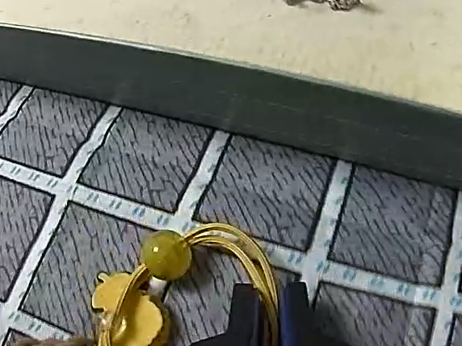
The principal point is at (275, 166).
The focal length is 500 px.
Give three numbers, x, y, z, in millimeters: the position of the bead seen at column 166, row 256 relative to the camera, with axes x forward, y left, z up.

[128, 25, -21]

